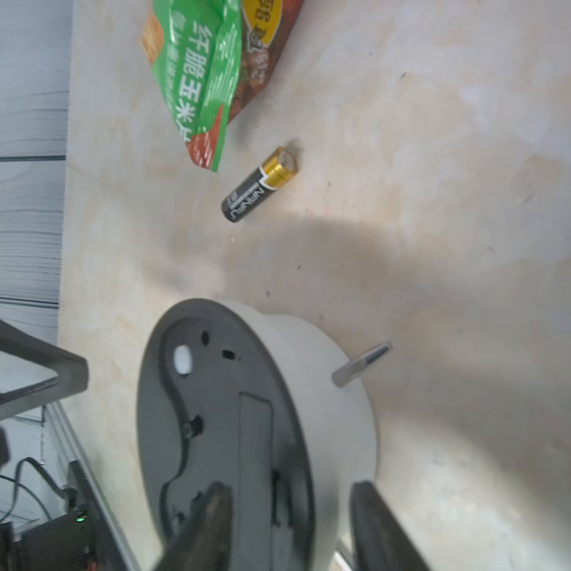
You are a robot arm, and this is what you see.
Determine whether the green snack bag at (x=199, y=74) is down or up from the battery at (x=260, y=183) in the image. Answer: Up.
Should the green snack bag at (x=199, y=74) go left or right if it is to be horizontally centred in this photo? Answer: Right.
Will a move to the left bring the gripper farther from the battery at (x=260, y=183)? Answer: No.
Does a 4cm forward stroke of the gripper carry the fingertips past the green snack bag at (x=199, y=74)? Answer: No.
